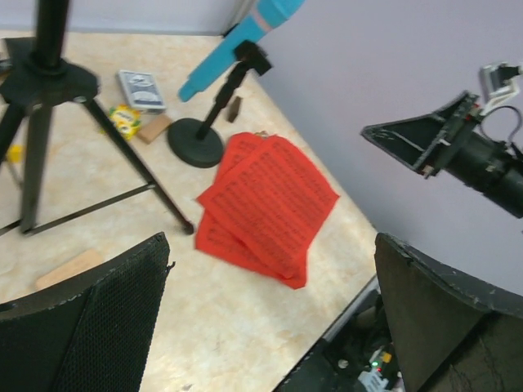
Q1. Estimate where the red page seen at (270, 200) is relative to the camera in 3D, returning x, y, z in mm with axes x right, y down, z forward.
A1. (-4, 8, 683)

